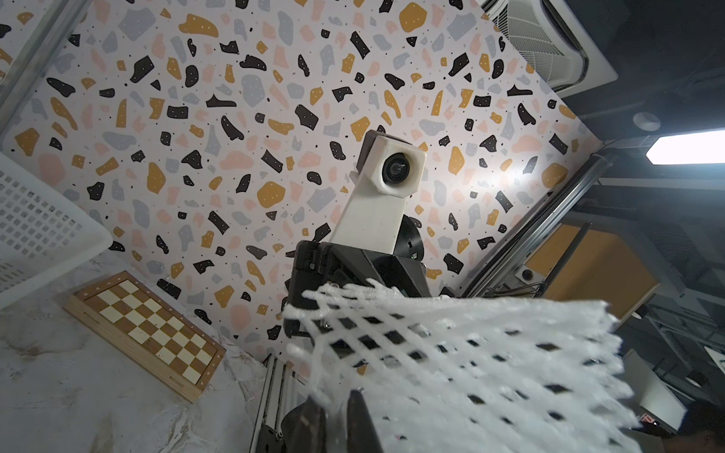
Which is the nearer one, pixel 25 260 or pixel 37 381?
pixel 37 381

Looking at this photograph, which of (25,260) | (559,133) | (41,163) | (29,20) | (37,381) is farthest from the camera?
(559,133)

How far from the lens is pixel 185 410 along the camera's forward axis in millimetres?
430

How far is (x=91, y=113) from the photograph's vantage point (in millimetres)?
579

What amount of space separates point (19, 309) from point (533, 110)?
1.027 meters

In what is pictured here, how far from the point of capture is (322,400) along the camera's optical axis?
8.4 cm

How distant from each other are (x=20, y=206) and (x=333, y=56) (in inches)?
23.79

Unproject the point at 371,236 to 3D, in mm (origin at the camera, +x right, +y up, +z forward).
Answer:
(6, -8, 222)

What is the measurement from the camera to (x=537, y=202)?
78.4 centimetres

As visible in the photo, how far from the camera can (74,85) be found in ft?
1.852

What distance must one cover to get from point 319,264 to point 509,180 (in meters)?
0.702

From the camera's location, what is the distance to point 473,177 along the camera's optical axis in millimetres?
761

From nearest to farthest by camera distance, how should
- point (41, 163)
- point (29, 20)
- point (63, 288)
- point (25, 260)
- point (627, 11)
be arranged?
point (25, 260) < point (63, 288) < point (29, 20) < point (41, 163) < point (627, 11)

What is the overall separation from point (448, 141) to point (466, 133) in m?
0.046

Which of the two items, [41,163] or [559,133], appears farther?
[559,133]

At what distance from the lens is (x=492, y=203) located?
77.2 centimetres

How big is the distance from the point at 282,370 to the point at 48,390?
17.82 inches

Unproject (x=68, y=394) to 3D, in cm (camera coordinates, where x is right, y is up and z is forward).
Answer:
(-36.4, -19.4, 32.9)

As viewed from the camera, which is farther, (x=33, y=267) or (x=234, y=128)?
(x=234, y=128)

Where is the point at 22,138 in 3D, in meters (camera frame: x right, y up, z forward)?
(-0.695, 0.170, 0.556)

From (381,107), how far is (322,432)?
27.87 inches

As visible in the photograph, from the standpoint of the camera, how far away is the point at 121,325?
422 mm

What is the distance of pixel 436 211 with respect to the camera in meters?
0.758
